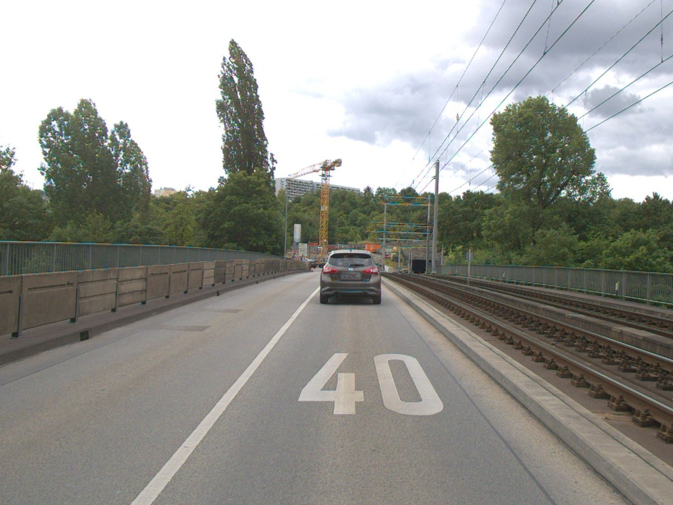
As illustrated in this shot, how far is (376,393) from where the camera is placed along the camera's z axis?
7.61 metres

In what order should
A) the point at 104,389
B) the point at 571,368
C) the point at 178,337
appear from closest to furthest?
the point at 104,389 → the point at 571,368 → the point at 178,337

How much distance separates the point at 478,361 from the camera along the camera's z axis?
9965mm

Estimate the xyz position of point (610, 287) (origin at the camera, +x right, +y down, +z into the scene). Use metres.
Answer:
(10.14, 1.24, 26.49)

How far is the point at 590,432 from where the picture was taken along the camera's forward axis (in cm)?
555

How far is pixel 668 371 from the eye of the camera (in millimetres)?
9317

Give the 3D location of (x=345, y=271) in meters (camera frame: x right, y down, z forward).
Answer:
(0.24, 0.49, 19.89)

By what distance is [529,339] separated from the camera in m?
13.6

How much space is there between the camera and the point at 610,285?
2647 centimetres

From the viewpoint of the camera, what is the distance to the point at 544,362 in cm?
1037

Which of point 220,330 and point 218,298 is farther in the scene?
point 218,298

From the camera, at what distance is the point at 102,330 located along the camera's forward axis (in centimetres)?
1260

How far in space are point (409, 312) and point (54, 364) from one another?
10.2 m

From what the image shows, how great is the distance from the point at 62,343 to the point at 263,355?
9.95ft

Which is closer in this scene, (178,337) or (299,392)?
(299,392)

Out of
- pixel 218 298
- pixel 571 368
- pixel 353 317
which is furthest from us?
pixel 218 298

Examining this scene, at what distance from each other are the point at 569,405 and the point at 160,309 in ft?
37.9

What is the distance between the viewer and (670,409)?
21.6 ft

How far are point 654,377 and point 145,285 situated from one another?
1106 cm

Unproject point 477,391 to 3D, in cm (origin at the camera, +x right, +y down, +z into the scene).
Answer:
(152, 144, 781)

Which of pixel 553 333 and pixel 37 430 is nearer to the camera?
pixel 37 430

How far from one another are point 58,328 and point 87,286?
1.42 m

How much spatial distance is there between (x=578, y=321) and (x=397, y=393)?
31.8 ft
